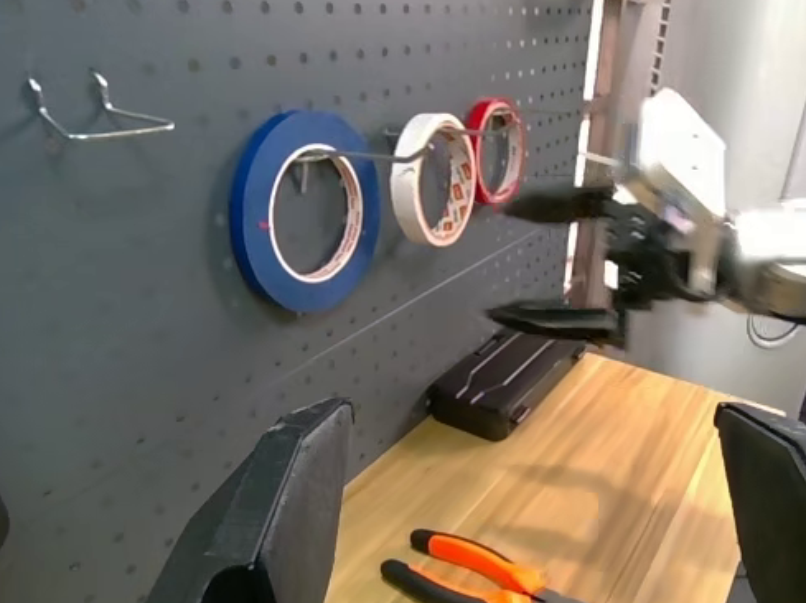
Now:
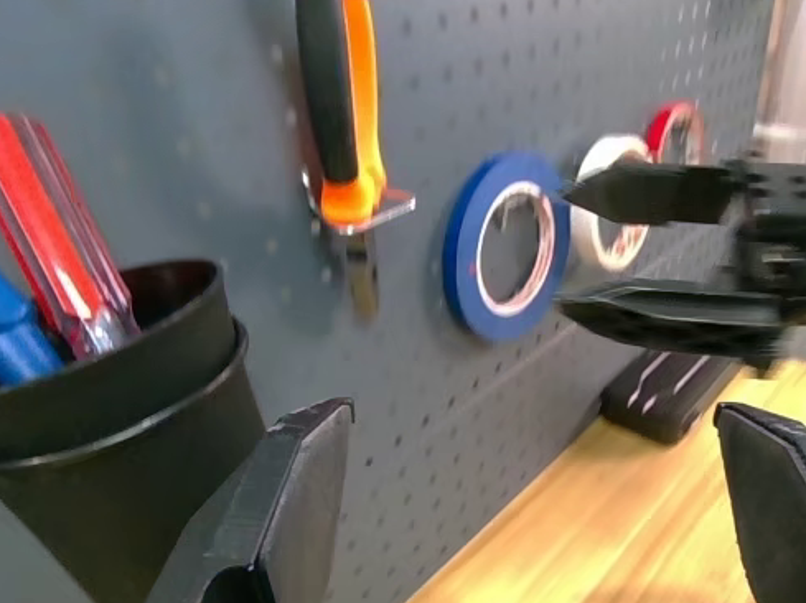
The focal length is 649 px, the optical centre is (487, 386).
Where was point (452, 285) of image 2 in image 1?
[240, 244]
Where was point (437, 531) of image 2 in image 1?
hidden
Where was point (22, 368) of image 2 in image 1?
out of view
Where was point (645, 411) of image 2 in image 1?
[472, 405]
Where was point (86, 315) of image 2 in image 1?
out of view
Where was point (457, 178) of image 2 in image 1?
[244, 126]
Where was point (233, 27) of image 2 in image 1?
out of view
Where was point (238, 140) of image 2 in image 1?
out of view
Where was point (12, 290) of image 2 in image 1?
out of view
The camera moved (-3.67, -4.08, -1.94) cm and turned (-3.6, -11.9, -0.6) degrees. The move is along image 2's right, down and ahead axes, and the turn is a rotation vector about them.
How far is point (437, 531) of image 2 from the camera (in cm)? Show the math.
Same point in image 1: hidden, so can't triangulate
Depth ≈ 46.2 cm
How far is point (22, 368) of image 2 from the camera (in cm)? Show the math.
Same point in image 1: out of view, so can't triangulate
Depth ≈ 18.3 cm
